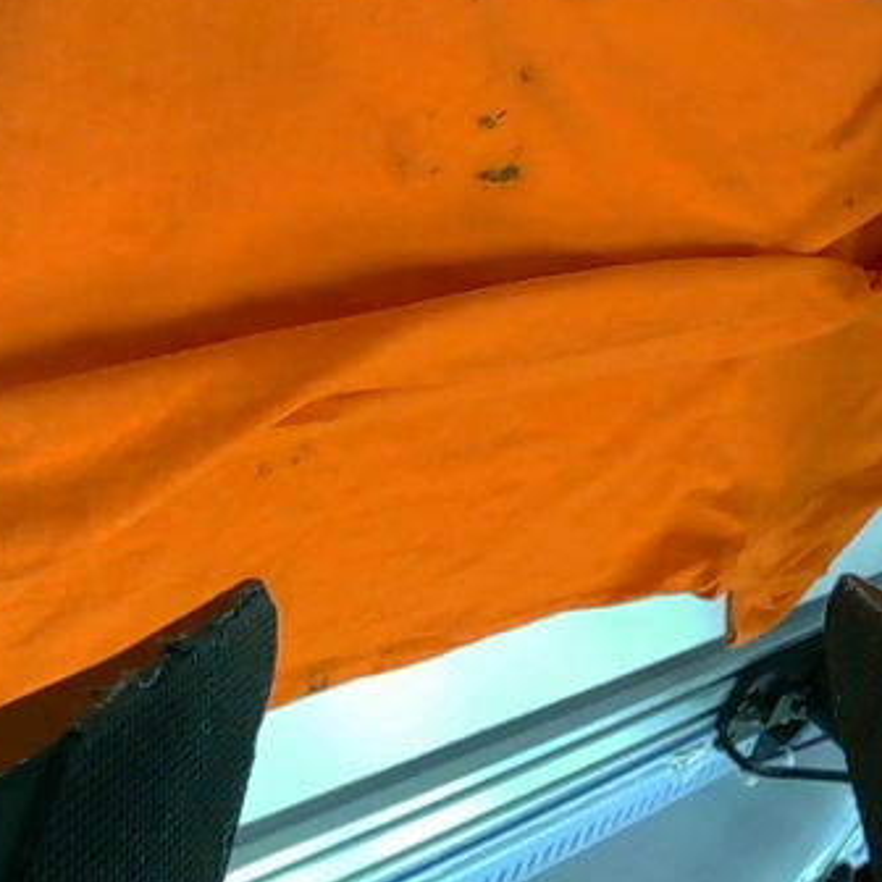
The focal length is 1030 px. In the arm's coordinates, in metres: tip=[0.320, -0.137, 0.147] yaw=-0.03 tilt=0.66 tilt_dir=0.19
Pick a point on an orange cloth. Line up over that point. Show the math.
Orange cloth: at (195, 227)
Spot straight below the gripper: (183, 226)
Gap right in the picture ~ 0.003 m
Gap up in the picture ~ -0.001 m
Picture right, in the arm's axes = (cos(yaw), sin(yaw)) = (cos(-0.03), sin(-0.03)) = (1.000, -0.030)
Picture up, in the arm's axes = (-sin(yaw), cos(yaw)) = (0.030, 1.000)
Move = gap right * picture right + gap up * picture up = 0.003 * (1.000, -0.030) + (-0.001) * (0.030, 1.000) = (0.003, -0.001) m
New position = tip + move = (0.320, -0.137) + (0.003, -0.001) = (0.323, -0.138) m
Distance to move = sqrt(0.003**2 + (-0.001)**2) = 0.003 m
Lined up to begin with (within 0.02 m)? 0.003 < 0.02, so yes
